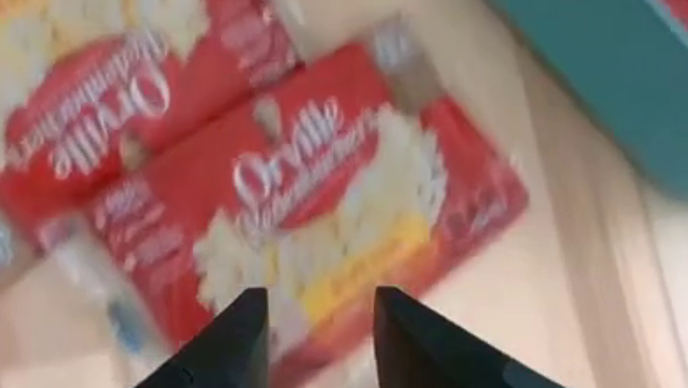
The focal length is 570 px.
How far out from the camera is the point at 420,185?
24.0 cm

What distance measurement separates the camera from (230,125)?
0.21 metres

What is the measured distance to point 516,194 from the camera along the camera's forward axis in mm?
256

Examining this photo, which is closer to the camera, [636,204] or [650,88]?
[650,88]

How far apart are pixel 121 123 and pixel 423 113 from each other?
0.12m

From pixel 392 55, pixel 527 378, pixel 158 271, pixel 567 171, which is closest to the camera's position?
pixel 527 378

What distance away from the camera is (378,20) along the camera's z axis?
10.28 inches

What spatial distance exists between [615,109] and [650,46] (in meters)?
0.04

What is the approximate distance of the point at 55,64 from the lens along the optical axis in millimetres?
194

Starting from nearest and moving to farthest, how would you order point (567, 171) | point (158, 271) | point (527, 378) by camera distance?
point (527, 378)
point (158, 271)
point (567, 171)

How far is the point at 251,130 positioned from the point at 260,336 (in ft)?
0.48

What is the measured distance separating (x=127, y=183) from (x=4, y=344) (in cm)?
7.5

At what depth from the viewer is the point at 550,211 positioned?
0.27 m

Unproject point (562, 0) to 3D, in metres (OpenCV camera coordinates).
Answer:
(0.086, -0.077, 0.241)

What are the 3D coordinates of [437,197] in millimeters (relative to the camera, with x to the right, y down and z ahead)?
(38, 2, 242)

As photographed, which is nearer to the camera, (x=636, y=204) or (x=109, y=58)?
(x=109, y=58)

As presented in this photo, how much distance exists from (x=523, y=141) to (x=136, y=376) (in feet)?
0.65

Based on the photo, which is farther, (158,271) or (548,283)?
(548,283)

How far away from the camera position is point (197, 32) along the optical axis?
214 mm

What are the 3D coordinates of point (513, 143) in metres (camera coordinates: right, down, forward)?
(0.076, -0.023, 0.272)

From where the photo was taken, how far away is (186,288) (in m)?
0.20

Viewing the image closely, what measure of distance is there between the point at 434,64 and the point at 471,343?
7.95 inches

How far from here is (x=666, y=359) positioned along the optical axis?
0.28m
